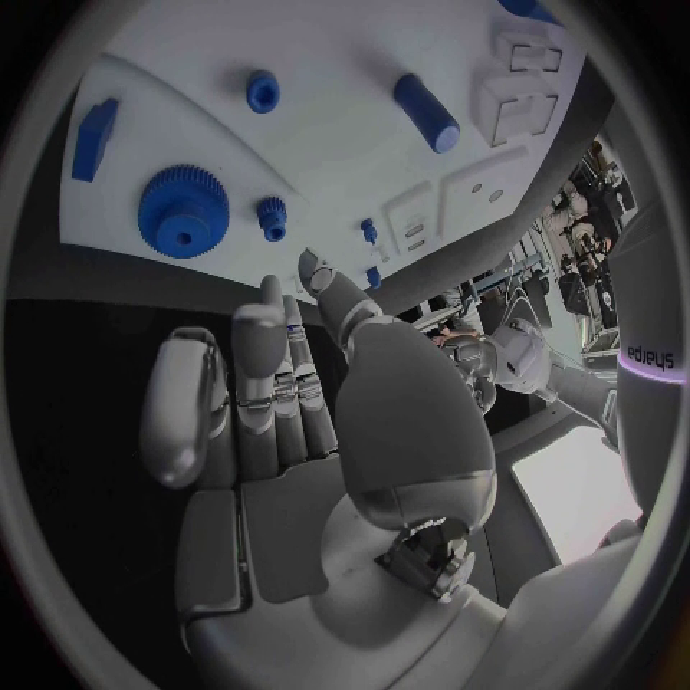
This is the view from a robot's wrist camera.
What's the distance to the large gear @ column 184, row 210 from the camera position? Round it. 8 centimeters
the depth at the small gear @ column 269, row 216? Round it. 12 centimeters
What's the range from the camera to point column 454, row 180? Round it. 14 centimeters
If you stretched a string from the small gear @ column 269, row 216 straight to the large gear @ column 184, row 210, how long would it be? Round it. 6 centimeters
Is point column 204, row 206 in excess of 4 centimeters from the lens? yes
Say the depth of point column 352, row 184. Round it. 13 centimeters
